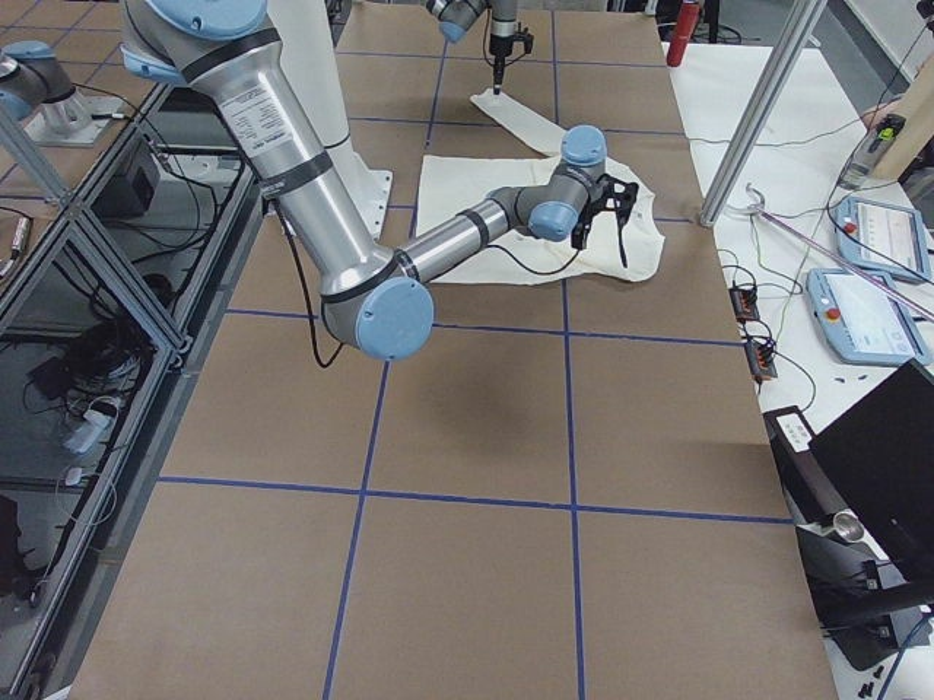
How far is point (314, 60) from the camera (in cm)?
110.4
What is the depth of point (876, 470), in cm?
88.1
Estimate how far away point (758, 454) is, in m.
1.070
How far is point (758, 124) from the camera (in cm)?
117.8
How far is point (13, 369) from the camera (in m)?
2.054
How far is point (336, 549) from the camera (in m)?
0.964
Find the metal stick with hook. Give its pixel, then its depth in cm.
(759, 209), 162.9 cm
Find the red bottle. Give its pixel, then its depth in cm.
(686, 24), 197.9 cm
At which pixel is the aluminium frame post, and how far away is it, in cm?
(800, 28), 101.7 cm
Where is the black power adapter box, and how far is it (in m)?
(791, 432), 1.139 m
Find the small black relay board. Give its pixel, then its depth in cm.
(745, 301), 138.2 cm
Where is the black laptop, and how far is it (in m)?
(857, 487), 0.934 m
